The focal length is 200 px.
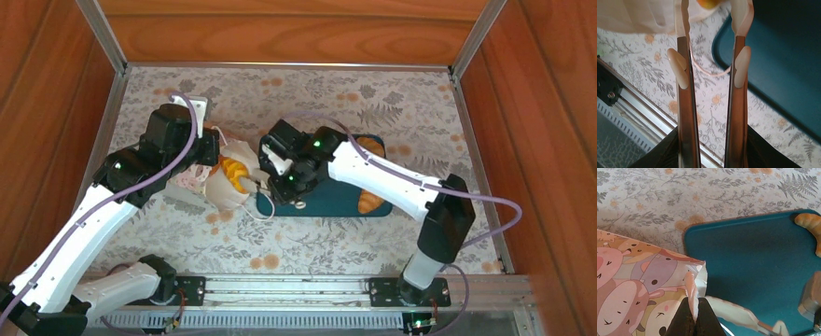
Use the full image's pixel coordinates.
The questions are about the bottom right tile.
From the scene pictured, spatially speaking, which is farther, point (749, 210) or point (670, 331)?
point (749, 210)

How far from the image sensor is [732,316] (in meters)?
0.28

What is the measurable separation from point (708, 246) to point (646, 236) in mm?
138

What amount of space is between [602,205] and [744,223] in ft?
1.08

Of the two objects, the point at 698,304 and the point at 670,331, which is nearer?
the point at 670,331

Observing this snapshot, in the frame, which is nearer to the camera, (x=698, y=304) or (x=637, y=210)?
(x=698, y=304)

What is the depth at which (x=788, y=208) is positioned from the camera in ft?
1.76

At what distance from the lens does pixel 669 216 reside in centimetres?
43.9

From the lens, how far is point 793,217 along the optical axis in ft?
1.71

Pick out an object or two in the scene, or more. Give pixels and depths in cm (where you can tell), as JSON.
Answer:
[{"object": "small white paper bag", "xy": [605, 285]}, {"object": "flat teal tray", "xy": [755, 265], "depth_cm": 44.0}, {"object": "curved croissant", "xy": [819, 234], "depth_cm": 49.1}]

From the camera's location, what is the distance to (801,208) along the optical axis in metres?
0.55

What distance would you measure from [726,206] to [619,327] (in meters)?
0.38

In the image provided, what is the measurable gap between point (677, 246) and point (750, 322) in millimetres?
217

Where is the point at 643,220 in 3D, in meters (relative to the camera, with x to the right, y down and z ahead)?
(-0.145, -0.070, 0.418)

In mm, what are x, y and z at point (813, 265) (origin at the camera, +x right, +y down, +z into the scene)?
(239, 30, 476)

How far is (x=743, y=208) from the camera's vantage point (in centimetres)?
50.0

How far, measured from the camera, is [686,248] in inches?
16.32

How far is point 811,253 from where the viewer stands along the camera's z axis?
488 millimetres
